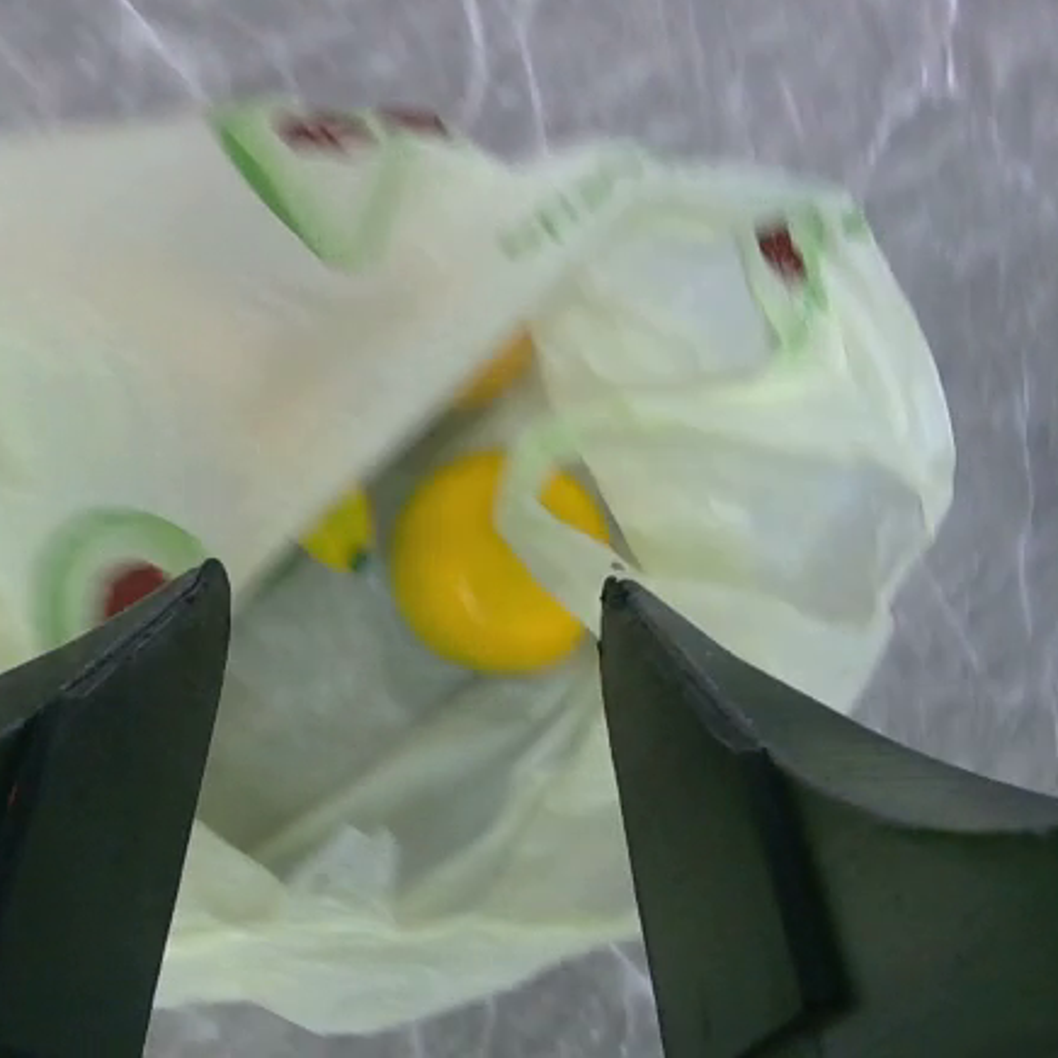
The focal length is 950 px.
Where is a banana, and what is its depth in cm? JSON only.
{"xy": [338, 542], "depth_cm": 26.2}
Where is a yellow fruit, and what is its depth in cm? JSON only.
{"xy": [467, 595], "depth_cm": 29.4}
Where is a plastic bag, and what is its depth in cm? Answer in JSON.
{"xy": [57, 367], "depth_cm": 19.0}
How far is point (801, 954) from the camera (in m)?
0.064
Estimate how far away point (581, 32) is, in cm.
38.7
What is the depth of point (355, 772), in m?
0.333
